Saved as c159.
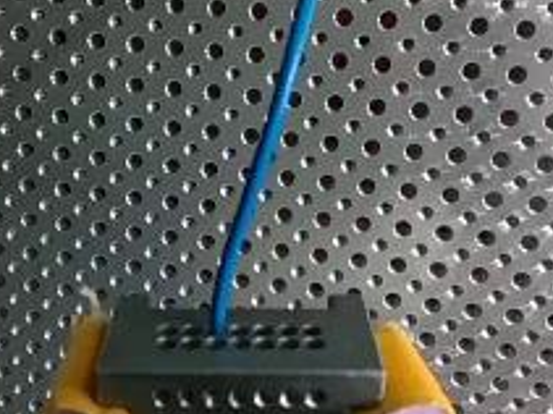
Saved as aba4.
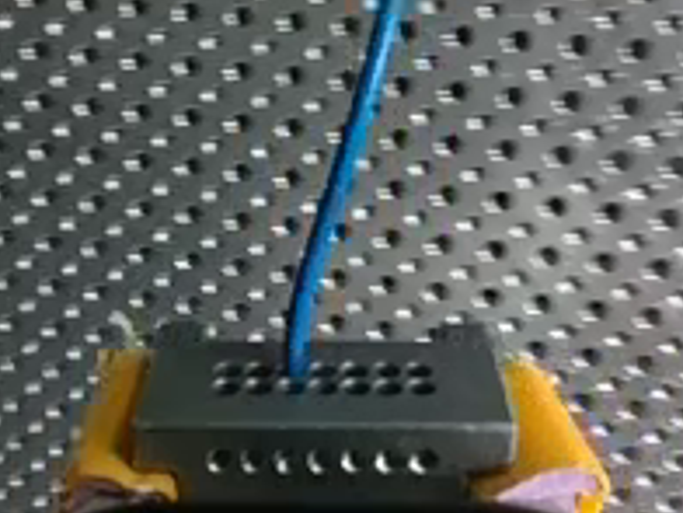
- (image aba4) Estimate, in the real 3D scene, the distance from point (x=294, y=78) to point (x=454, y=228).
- around 3.3 in
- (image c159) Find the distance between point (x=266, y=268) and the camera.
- around 16.5 in
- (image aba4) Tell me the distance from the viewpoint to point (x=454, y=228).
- around 15.7 in
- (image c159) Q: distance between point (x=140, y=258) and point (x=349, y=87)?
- around 5.7 in
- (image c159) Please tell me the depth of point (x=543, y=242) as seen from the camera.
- around 15.4 in
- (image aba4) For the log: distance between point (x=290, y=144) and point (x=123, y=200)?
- around 2.9 in
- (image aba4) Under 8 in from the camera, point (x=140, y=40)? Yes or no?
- no
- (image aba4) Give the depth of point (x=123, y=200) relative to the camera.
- around 16.3 in
